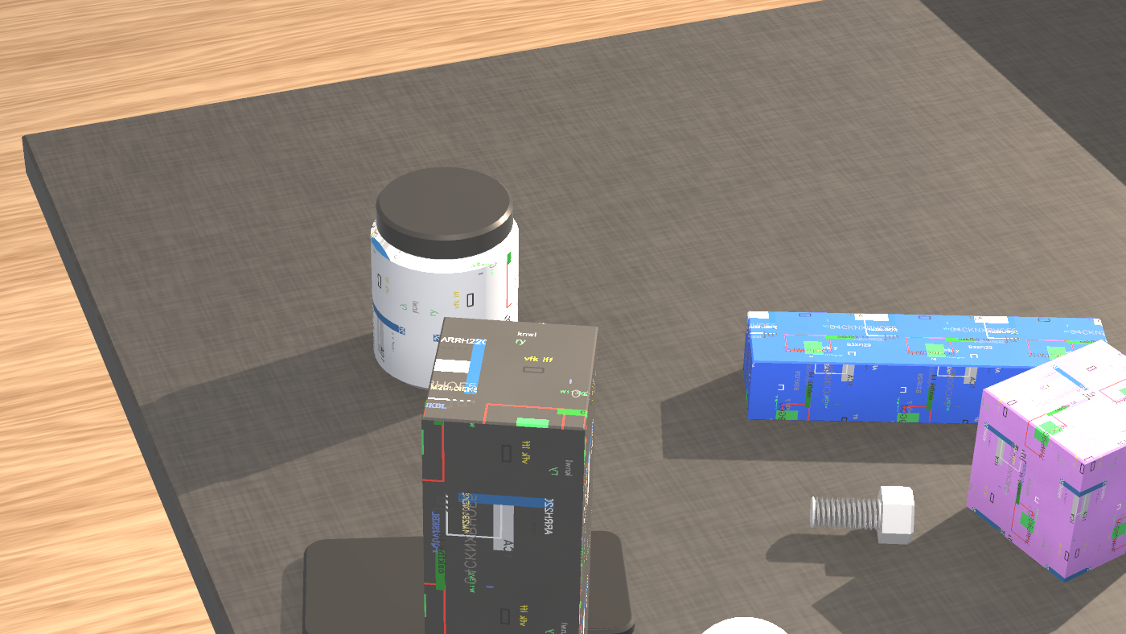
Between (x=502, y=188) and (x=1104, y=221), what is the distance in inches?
15.66

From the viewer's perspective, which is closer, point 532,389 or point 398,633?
point 532,389

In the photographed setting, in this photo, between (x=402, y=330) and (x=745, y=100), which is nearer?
(x=402, y=330)

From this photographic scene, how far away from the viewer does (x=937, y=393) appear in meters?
1.279

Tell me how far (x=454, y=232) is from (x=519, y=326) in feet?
0.796

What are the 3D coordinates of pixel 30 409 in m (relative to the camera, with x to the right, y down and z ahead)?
(-0.509, 0.089, 2.332)

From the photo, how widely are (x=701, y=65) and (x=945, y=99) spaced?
0.162 meters

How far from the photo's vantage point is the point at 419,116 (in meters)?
1.550

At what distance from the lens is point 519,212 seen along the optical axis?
1457mm

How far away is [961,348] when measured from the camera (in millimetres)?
1282

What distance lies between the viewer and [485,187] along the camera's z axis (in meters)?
1.289

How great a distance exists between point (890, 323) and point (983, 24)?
1.434 ft

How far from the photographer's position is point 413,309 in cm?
127.2

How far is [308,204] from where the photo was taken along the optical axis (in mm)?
1460

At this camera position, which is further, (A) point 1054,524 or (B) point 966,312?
(B) point 966,312

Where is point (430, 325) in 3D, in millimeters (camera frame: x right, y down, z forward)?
(-69, 4, 1275)

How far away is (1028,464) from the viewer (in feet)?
3.871
